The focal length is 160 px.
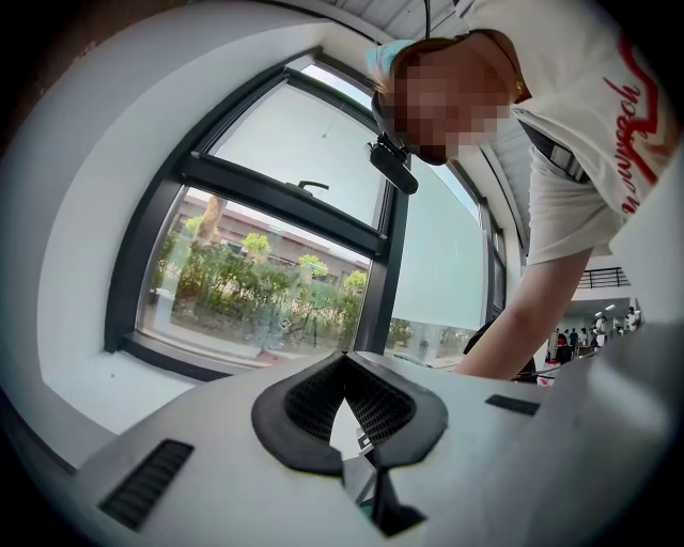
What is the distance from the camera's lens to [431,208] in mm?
1053

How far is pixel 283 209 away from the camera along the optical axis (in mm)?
527

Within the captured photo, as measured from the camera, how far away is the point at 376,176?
78.8 cm

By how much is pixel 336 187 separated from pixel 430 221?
0.744m

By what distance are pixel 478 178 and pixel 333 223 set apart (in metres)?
2.328

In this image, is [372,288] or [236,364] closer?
[236,364]

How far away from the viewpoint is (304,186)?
0.588 meters

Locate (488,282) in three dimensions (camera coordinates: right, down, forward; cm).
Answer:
(176.0, 12.5, 154.2)

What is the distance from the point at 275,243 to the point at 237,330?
353mm

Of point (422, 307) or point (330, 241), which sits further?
point (422, 307)

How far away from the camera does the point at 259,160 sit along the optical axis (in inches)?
19.95

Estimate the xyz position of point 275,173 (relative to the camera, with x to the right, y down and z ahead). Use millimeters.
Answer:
(-257, -379, 535)

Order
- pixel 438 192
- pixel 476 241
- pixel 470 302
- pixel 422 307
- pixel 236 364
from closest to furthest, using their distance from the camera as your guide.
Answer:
pixel 236 364, pixel 422 307, pixel 438 192, pixel 470 302, pixel 476 241

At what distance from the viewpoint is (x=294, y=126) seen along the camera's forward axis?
58.0 cm

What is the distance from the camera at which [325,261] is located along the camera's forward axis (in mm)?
674

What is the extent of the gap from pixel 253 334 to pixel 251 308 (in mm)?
100

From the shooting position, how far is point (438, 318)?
1031mm
